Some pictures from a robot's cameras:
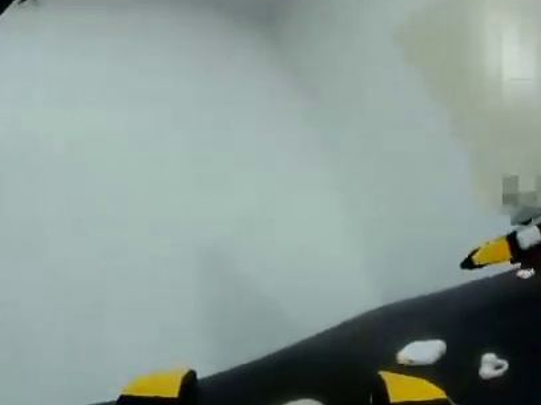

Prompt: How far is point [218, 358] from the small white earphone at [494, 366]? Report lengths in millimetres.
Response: 595

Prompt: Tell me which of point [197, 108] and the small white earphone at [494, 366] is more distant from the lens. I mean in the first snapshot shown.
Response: point [197, 108]

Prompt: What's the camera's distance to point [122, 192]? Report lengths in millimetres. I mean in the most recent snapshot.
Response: 650

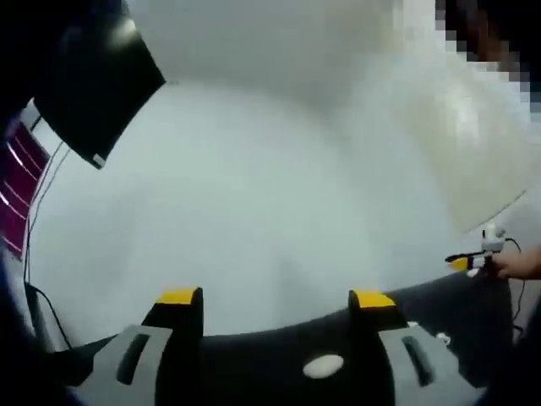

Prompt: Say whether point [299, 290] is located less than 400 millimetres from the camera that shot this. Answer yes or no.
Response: no

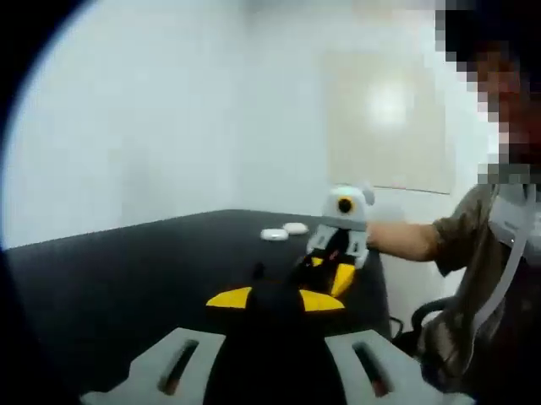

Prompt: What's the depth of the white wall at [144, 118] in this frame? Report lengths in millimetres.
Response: 454

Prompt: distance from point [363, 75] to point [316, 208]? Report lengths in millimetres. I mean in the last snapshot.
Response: 701

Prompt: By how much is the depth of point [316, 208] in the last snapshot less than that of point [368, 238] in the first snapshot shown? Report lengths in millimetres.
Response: 219

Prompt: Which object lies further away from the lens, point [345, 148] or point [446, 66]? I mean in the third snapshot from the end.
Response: point [345, 148]

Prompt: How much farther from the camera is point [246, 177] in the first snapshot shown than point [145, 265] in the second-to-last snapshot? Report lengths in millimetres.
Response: 391

